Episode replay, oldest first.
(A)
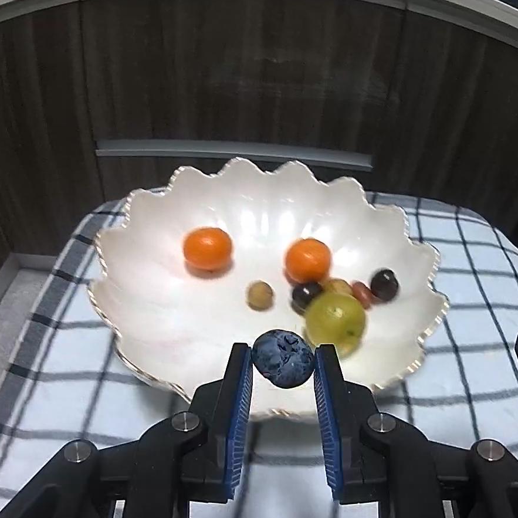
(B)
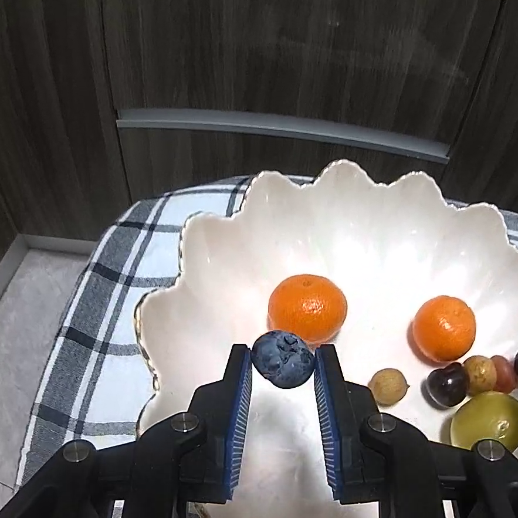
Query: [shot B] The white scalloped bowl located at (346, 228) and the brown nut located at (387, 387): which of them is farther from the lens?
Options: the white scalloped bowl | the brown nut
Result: the white scalloped bowl
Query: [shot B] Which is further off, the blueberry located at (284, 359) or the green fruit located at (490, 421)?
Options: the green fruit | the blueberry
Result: the green fruit
